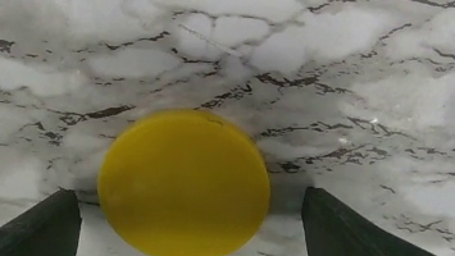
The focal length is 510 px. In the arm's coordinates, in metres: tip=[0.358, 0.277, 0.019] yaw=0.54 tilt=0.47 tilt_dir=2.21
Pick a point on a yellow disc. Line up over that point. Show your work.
Yellow disc: pixel (183, 183)
Going straight down, the gripper lands at: (190, 200)
Error right in the picture ≈ -0.002 m
Error up in the picture ≈ 0.007 m
Picture right, in the arm's axes = (cos(yaw), sin(yaw)) = (cos(0.54), sin(0.54)) = (0.858, 0.514)
Picture up, in the arm's axes = (-sin(yaw), cos(yaw)) = (-0.514, 0.858)
Move = error right * picture right + error up * picture up = -0.002 * (0.858, 0.514) + 0.007 * (-0.514, 0.858) = (-0.005, 0.005) m
Goal = tip + move = (0.358, 0.277) + (-0.005, 0.005) = (0.353, 0.282) m
Length of the move = sqrt((-0.005)^2 + 0.005^2) = 0.007 m
Lined up already (within 0.02 m)? 0.007 < 0.02, so yes
